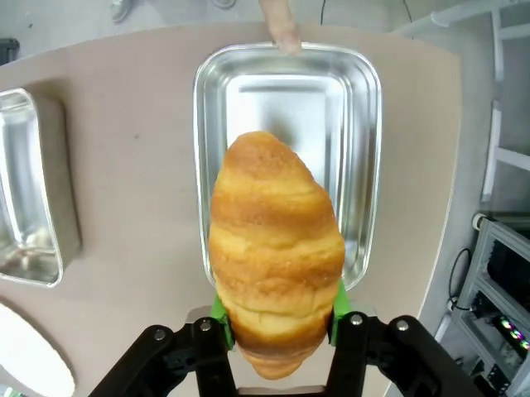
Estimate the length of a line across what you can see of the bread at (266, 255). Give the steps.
True size ≈ 5.1 cm
Opposite edges: (210, 260), (343, 249)
Size in pixels = √((343 − 210)² + (260 − 249)²) = 133 px
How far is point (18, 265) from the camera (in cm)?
24.5
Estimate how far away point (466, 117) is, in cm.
107.4
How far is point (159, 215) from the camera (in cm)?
26.8
